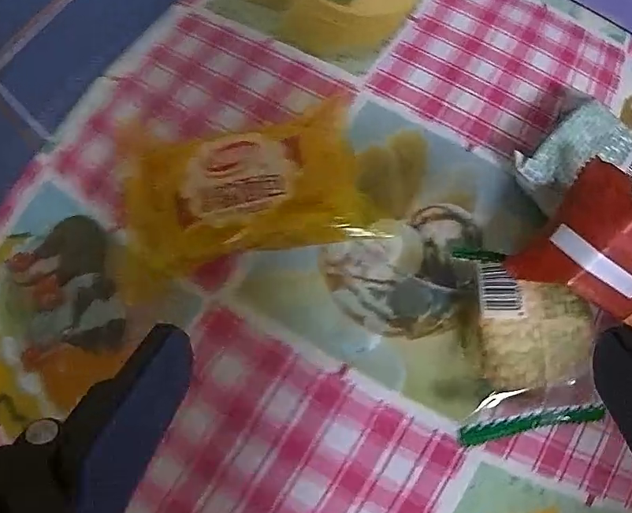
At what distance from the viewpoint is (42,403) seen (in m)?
0.191

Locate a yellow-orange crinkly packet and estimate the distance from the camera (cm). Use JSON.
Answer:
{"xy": [243, 195], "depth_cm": 16.7}

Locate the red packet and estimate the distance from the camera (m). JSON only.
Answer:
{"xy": [613, 258], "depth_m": 0.153}

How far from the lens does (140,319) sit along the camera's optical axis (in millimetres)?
201

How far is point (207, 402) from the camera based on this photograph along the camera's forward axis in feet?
0.620

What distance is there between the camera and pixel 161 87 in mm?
239

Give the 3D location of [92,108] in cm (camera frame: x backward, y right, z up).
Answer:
(-23.8, -12.6, 7.6)

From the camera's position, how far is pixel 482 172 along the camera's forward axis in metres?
0.213

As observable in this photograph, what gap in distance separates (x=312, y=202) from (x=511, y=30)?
16.9 cm

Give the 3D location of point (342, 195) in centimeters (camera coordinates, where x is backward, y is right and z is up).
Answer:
(-18.3, 1.0, 2.3)

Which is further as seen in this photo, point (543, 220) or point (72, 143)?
point (72, 143)

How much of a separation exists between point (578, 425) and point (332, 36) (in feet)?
0.752

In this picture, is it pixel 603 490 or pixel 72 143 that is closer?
pixel 603 490

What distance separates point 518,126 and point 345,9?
0.119m

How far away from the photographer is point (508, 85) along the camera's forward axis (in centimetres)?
22.8

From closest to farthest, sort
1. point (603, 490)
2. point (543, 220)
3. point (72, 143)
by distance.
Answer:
point (603, 490), point (543, 220), point (72, 143)

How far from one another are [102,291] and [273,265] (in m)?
0.080

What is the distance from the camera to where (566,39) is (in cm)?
23.5

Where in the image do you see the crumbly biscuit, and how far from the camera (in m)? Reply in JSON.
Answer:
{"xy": [530, 328], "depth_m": 0.170}

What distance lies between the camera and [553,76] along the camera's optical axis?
0.228 m
